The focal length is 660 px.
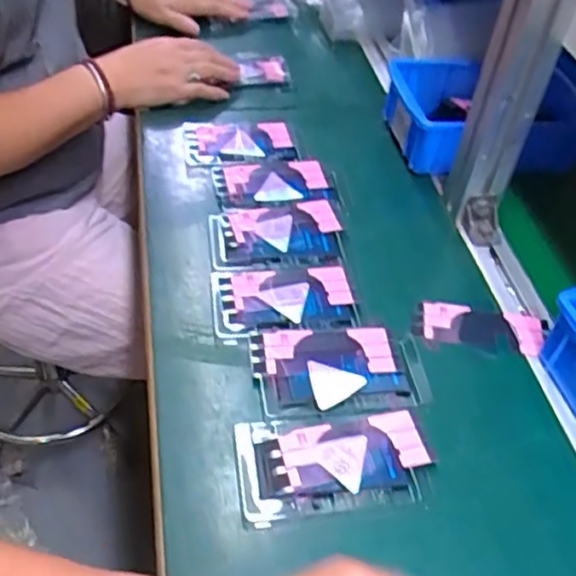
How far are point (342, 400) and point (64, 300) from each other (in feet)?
1.454

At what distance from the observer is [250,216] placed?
62.0 centimetres

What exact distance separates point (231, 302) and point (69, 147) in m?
0.354

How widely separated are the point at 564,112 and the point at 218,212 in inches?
14.67

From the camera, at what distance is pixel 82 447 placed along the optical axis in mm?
1159

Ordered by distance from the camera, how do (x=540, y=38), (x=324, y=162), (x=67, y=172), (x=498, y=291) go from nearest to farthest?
(x=540, y=38) < (x=498, y=291) < (x=324, y=162) < (x=67, y=172)

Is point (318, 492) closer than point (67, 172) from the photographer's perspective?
Yes

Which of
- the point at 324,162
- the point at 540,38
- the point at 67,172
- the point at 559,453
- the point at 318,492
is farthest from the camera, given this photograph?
the point at 67,172

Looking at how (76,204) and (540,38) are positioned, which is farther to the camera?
(76,204)

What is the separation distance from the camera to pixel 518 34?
0.533 metres

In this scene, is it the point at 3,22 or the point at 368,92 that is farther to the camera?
the point at 368,92

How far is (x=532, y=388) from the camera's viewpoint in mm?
521

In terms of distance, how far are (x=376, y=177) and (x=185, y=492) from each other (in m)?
0.402

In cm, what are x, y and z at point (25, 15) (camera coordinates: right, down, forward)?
(-26.4, -27.3, 66.8)

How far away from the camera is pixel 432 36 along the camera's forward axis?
0.820m

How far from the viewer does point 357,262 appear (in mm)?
589

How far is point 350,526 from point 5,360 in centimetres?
97.9

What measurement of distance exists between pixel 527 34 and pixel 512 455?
1.070 feet

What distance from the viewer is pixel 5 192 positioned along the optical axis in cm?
74.7

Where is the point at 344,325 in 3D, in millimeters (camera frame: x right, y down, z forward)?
(46, 31, 539)

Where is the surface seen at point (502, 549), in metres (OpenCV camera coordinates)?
(0.139, 0.169, 0.420)

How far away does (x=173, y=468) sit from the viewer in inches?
16.99

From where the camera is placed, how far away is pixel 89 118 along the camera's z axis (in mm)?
710
